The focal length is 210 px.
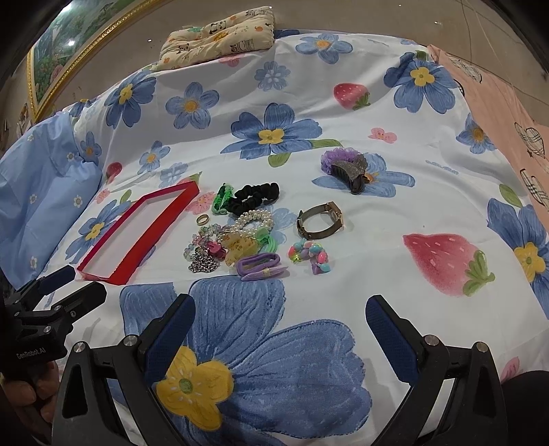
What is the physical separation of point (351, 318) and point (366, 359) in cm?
3.7

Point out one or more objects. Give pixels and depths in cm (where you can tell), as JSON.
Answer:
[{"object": "patterned pillow", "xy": [220, 34]}, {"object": "purple hair clip", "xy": [261, 265], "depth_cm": 21.6}]

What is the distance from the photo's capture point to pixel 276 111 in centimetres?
56.9

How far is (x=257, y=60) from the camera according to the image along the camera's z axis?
1.606ft

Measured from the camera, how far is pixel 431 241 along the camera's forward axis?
208 mm

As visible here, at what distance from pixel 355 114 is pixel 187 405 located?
71.5 cm

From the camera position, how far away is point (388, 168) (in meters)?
0.353

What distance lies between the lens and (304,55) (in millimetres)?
477

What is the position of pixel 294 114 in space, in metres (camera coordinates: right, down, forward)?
(0.048, -0.367, 0.570)

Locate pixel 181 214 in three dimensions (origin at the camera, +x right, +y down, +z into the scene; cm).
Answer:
(-19.2, -4.0, 38.6)

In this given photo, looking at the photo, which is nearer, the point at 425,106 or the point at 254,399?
the point at 254,399

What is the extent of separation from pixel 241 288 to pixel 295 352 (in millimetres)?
74

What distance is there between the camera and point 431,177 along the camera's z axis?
1.023ft

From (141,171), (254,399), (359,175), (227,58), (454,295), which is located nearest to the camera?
(254,399)

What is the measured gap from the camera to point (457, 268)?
0.160 m

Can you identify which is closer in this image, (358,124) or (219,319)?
(219,319)

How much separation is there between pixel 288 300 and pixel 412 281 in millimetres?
120

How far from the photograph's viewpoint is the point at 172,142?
1.994 ft
